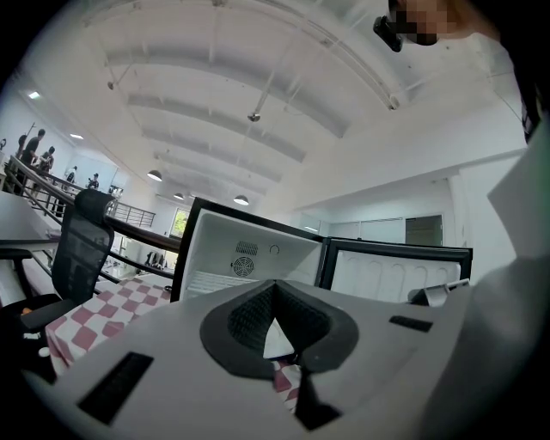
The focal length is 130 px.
| less depth (the spot at pixel (182, 207) vs the spot at pixel (184, 120)) | The spot at pixel (184, 120). |
| straight-line distance the spot at pixel (182, 207) to the spot at pixel (384, 223) | 7.8 meters. |
| the spot at pixel (240, 246) depth (from camera) | 0.5 meters. |
| depth to the spot at pixel (337, 143) | 2.4 meters. |
| closer: the spot at pixel (164, 161) or the spot at pixel (384, 223) | The spot at pixel (384, 223). |
| direct distance the spot at pixel (184, 120)–the spot at pixel (164, 161) | 2.3 meters. |
